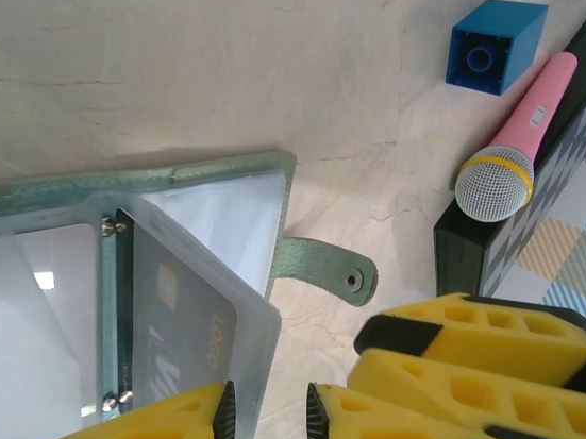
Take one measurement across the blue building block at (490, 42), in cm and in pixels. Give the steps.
Actual size ~ 4.7 cm
Endpoints: (452, 34), (534, 53)
Size in the image = sqrt((534 - 452)**2 + (53 - 34)**2) = 84 px
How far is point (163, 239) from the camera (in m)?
0.11
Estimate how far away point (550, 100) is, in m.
0.33
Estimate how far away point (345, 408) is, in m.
0.08
